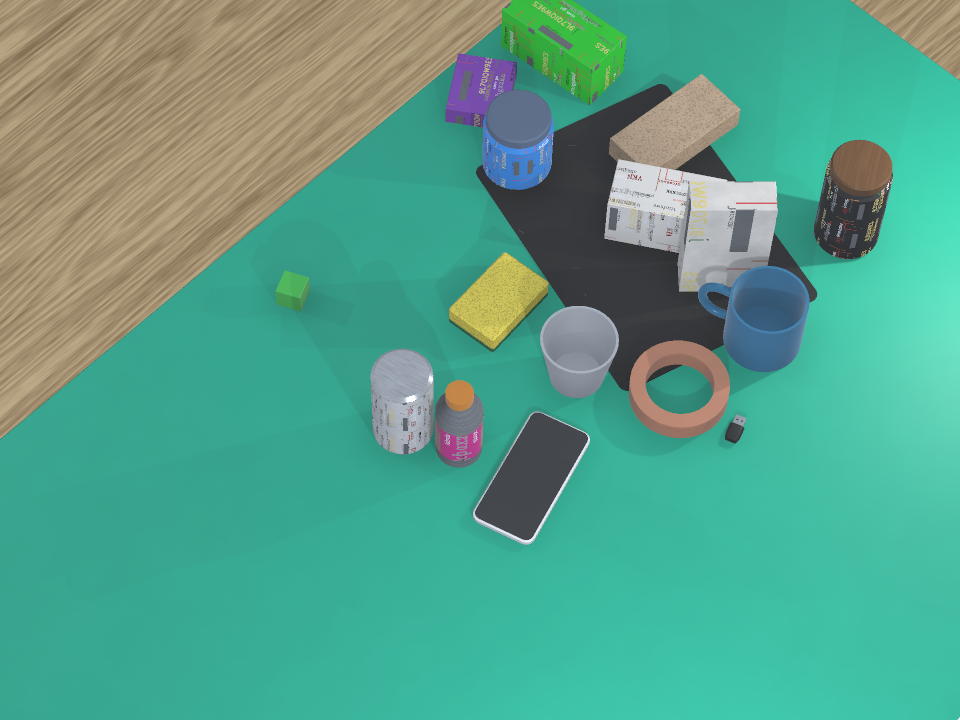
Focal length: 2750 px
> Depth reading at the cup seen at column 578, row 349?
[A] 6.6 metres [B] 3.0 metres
B
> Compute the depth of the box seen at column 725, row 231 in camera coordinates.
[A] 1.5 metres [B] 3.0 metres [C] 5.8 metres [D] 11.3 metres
B
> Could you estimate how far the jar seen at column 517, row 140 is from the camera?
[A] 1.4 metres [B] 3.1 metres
B
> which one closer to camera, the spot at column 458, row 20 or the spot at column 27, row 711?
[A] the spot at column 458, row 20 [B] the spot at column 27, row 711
B
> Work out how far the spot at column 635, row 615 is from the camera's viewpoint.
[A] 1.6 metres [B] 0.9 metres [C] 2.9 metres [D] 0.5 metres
C
